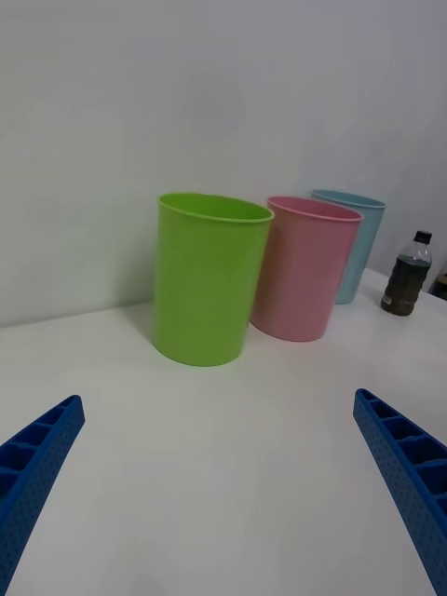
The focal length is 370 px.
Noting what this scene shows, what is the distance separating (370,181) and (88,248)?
68.5cm

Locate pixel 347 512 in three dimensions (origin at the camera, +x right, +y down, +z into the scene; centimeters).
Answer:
(11.9, 20.2, 34.4)

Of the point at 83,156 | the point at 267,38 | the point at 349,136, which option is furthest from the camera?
the point at 349,136

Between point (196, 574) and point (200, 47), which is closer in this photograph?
point (196, 574)

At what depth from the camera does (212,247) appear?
432 millimetres

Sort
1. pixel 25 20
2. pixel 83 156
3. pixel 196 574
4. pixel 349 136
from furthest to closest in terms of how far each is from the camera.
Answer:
pixel 349 136, pixel 83 156, pixel 25 20, pixel 196 574

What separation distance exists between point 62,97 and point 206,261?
268 mm

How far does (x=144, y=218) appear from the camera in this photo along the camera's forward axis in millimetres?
583

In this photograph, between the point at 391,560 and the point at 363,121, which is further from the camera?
the point at 363,121

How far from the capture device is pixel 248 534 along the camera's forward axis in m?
0.31

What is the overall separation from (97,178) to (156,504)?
0.42 metres

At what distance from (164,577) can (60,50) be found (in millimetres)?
542

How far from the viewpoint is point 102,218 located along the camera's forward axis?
21.26 inches

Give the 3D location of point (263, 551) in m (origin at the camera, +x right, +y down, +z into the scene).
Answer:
(0.034, 0.206, 0.297)

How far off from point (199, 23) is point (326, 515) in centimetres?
61.8

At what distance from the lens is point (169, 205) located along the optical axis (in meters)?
0.48

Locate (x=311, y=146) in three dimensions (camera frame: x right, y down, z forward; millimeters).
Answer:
(177, -304, 723)

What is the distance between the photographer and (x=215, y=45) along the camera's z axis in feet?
1.72

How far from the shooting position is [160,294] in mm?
488

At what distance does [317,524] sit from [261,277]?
0.36 m

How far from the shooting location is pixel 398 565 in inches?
12.19

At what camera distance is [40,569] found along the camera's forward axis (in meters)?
0.26

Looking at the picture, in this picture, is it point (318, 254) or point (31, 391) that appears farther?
point (318, 254)
